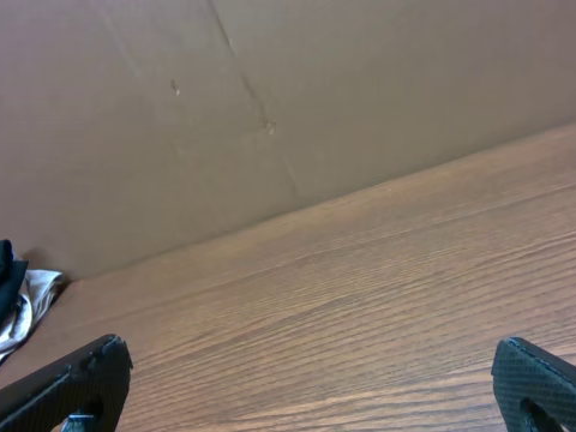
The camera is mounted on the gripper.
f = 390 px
In three-dimensional space, how far apart are the spot at <295, 81> and the spot at <550, 220>? Answer: 376 millimetres
I need the depth offset of the spot at <295, 81> relative to the spot at <133, 381>, please. Answer: 138 millimetres
Quick one: the spot at <136, 382> nearer the lens than the spot at <222, 171>? Answer: Yep
As seen in the photo, which lies farther from the camera: the spot at <510, 124> or the spot at <550, 220>? Answer: The spot at <510, 124>
